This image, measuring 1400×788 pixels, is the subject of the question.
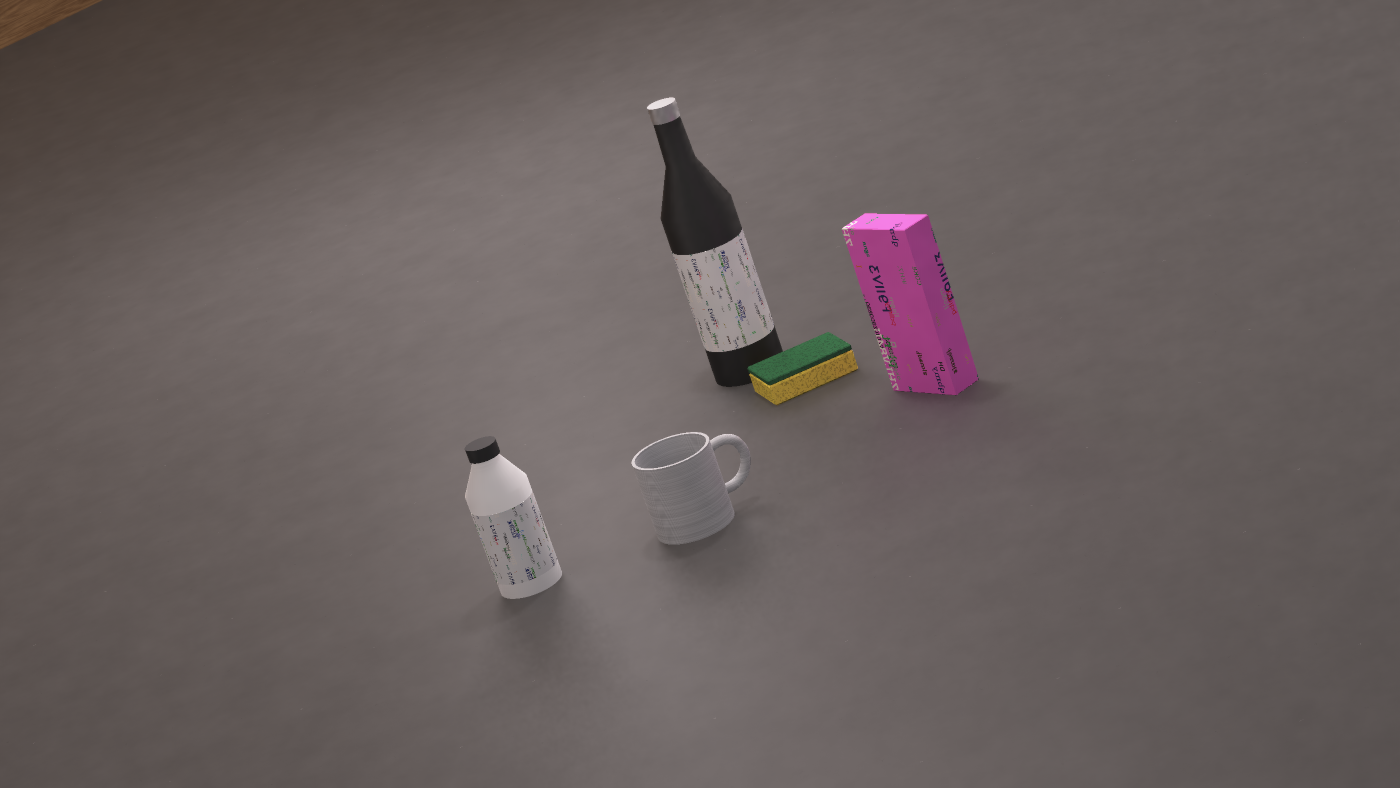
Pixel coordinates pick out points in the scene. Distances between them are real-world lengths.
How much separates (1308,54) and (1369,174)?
18.05 inches

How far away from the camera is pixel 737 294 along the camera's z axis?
340.5 cm

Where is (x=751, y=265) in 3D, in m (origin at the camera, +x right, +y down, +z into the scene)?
(0.053, -0.131, 3.419)

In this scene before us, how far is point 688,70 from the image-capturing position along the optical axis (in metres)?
4.665

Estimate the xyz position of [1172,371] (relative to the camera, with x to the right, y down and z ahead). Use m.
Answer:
(0.440, -0.021, 3.111)

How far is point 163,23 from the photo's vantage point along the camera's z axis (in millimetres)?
6161

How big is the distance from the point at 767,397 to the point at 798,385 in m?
0.036

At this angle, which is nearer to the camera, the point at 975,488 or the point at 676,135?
the point at 975,488

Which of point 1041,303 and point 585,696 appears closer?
point 585,696

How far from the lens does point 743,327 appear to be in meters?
3.416

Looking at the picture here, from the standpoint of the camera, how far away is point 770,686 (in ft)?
9.060

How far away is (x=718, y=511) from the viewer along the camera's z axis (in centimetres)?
309.9

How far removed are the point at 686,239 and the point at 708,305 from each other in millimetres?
74

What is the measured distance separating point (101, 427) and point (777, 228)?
2.777ft

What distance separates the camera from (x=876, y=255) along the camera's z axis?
3.211m

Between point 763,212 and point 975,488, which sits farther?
point 763,212

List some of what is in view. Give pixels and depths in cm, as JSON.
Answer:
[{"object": "mug", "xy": [688, 485], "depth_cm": 307.9}]

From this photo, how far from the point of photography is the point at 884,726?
2.630 m
